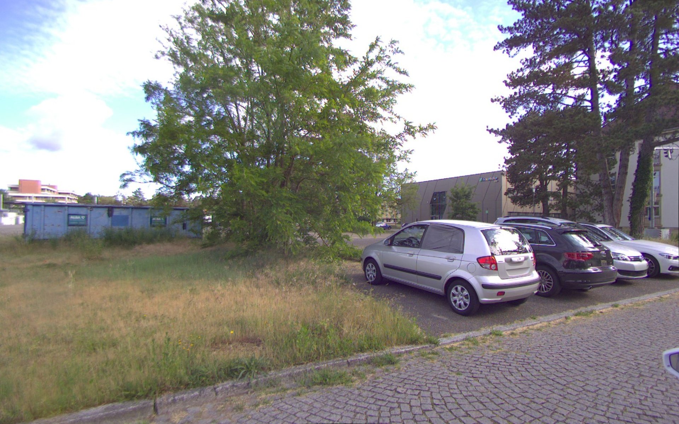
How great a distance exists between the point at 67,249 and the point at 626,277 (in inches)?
706

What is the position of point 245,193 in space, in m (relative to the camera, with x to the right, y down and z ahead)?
(-2.21, -0.47, 7.97)

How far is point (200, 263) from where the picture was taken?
894 centimetres

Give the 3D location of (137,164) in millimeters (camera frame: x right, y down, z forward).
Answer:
(-6770, -1580, 11515)

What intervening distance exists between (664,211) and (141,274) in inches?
2131

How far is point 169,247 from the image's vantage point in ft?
38.2

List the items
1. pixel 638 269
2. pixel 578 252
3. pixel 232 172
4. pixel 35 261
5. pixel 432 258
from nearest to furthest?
1. pixel 432 258
2. pixel 578 252
3. pixel 232 172
4. pixel 638 269
5. pixel 35 261

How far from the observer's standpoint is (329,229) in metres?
9.80

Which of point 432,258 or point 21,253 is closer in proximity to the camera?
point 432,258

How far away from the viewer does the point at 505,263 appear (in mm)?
5592

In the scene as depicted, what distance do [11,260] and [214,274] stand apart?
22.3 ft

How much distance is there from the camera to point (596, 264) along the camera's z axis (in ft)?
23.2

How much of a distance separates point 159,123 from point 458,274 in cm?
750

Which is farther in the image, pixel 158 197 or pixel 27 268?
pixel 158 197

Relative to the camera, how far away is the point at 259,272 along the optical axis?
8.37 meters

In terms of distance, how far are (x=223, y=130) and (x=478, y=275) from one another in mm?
9727

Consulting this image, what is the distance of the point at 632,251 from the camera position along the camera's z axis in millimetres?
8758

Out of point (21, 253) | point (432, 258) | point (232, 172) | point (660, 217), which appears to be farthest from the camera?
point (660, 217)

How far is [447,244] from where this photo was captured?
20.0 ft

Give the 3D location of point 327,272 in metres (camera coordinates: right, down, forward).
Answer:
(-0.31, 1.19, 7.37)

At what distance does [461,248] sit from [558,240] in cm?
266

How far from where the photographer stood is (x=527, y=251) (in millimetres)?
6005

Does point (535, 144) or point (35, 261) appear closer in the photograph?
point (35, 261)
